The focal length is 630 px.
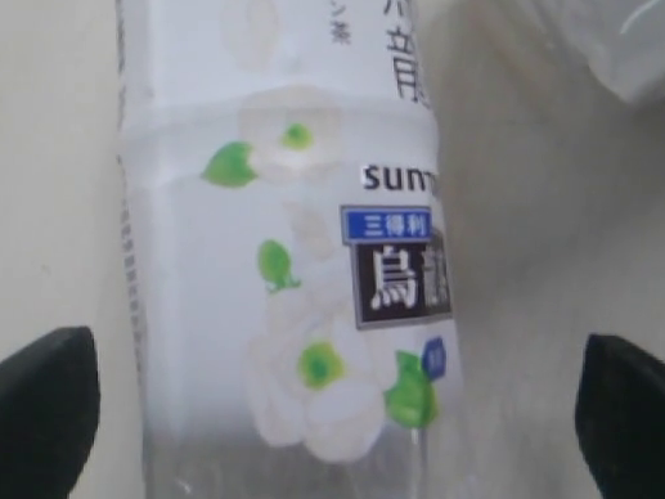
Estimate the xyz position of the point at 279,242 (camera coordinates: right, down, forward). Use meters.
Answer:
(-0.008, -0.001, 0.099)

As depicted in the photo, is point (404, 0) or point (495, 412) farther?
point (495, 412)

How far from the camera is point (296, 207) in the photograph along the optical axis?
102 mm

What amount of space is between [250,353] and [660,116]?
11.2 centimetres

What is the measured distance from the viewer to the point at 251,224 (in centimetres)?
9.9

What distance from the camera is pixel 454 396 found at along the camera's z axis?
10.9 centimetres

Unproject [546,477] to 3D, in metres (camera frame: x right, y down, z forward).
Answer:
(0.049, 0.052, 0.150)

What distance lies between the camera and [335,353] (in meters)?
0.10

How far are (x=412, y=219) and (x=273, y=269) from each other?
0.03 meters

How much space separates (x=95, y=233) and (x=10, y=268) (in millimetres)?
29

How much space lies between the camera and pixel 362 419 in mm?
99

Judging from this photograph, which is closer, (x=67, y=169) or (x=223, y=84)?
(x=223, y=84)

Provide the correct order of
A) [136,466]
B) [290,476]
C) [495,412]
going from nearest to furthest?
[290,476] → [495,412] → [136,466]

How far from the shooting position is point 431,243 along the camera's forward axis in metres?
0.11

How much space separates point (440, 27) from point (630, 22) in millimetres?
62

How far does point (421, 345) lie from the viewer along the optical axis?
0.10 metres

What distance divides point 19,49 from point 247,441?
0.15 m

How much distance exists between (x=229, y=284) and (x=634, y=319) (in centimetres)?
9.8

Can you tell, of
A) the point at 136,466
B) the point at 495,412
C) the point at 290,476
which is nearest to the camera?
the point at 290,476

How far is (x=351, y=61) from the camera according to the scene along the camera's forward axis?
0.350 ft

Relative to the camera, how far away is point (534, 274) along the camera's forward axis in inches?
5.97

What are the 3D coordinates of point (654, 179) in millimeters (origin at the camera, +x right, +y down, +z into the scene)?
(74, -16, 146)

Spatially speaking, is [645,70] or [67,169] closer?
[645,70]
